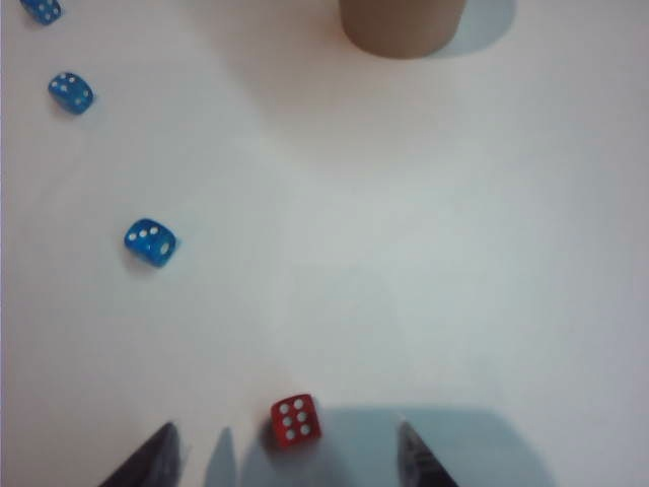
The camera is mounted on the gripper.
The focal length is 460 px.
1. Can you tell how far the spot at (109, 112) is from the camera?
0.189 m
2. I need to know: is the spot at (111, 444) over 0.3 m from the camera? Yes or no?
No
3. How far back from the lens is the spot at (150, 40)?
0.208 m
4. hey which is further back, the spot at (140, 428) or the spot at (32, 227)
The spot at (32, 227)
5. How far is the spot at (565, 43) from where the picture was taken?
0.199 m
6. Give me the depth of the spot at (356, 160).
0.174 m
